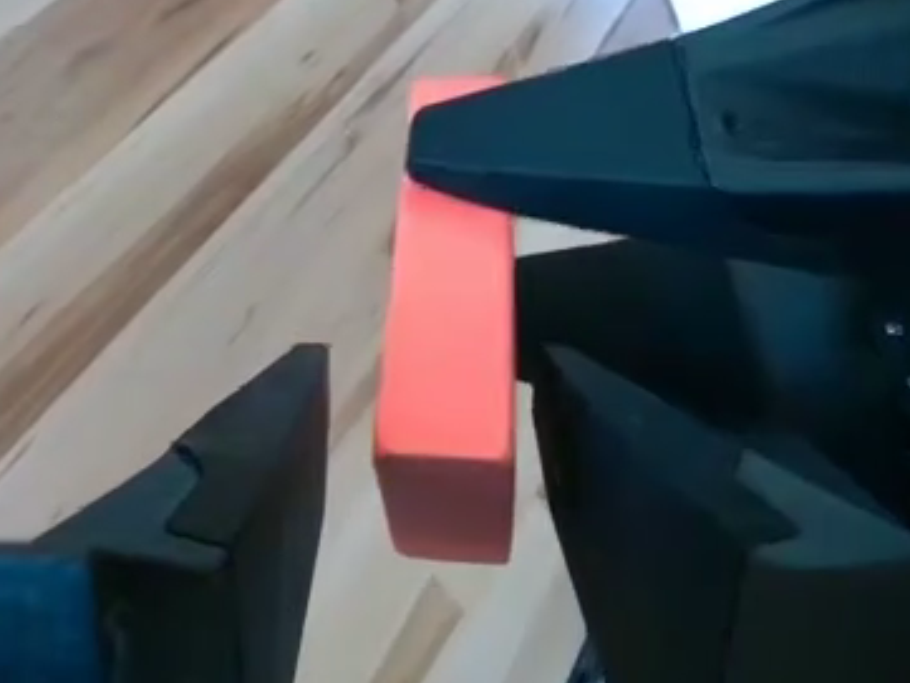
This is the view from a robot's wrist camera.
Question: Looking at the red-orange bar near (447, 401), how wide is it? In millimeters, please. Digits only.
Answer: 14

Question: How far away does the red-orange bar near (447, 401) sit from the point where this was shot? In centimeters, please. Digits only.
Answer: 8.7

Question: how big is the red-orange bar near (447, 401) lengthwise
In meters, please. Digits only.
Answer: 0.045

